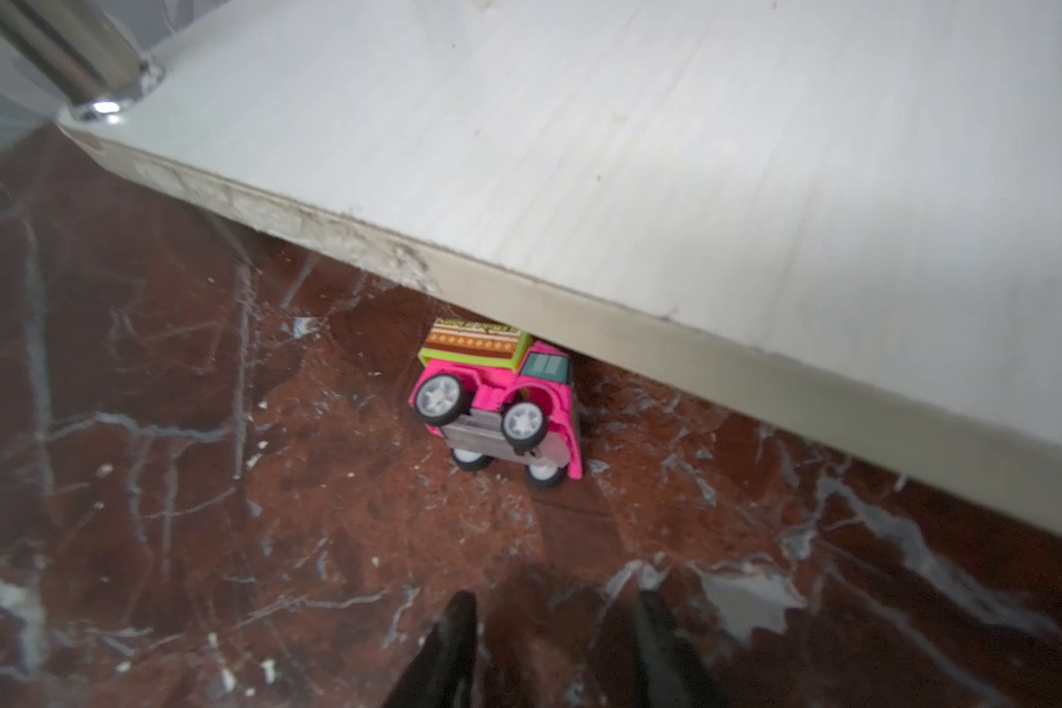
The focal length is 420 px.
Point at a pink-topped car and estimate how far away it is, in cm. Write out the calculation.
Location: (493, 394)
Edges: (415, 386), (575, 416)
Span in the image = sqrt((575 - 415)^2 + (416 - 386)^2) = 163 px
Actual span: about 3.9 cm
Depth = focal length * actual span / span in the image = 420 * 3.9 / 163 = 10.0 cm
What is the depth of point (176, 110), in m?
0.128
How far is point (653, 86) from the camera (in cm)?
9.1
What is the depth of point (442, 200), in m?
0.084
